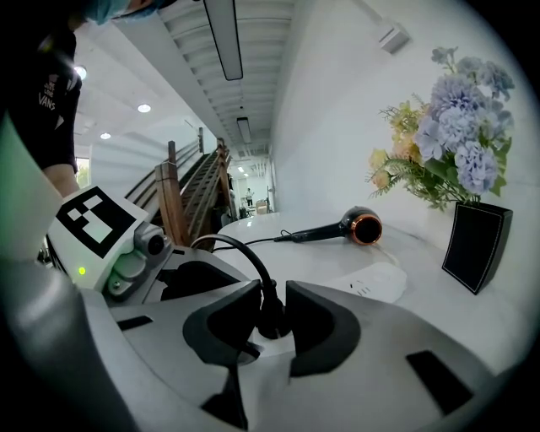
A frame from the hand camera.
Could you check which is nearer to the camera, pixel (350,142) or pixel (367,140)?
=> pixel (367,140)
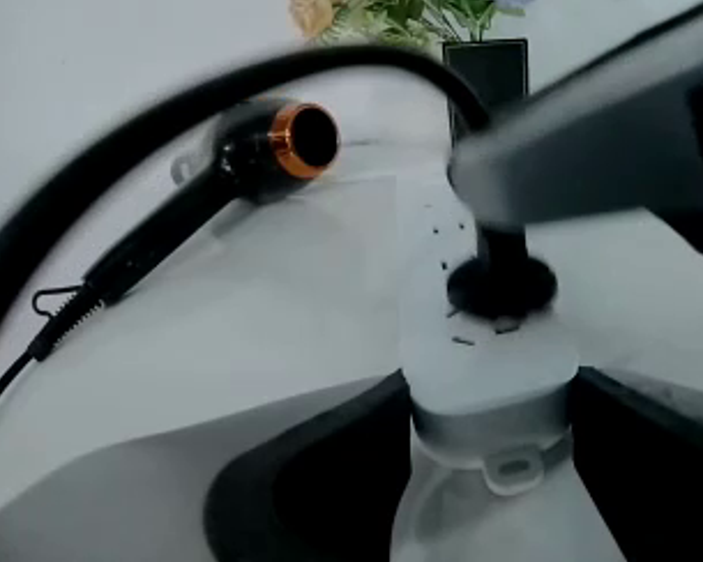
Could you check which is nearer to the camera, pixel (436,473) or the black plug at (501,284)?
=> black plug at (501,284)
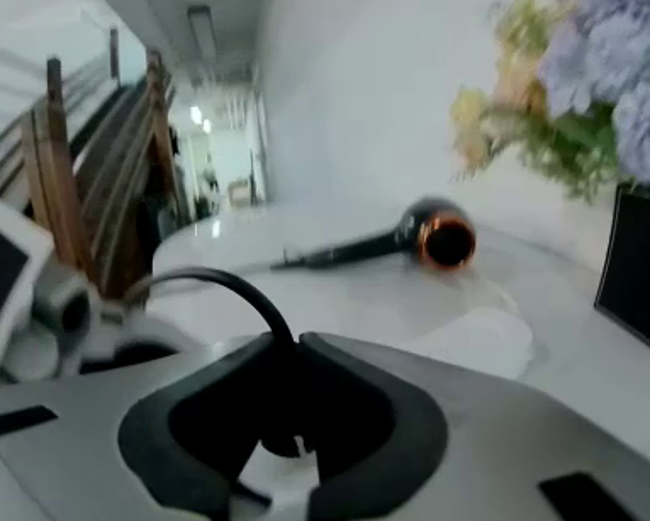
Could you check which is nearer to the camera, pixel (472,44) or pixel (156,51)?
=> pixel (472,44)
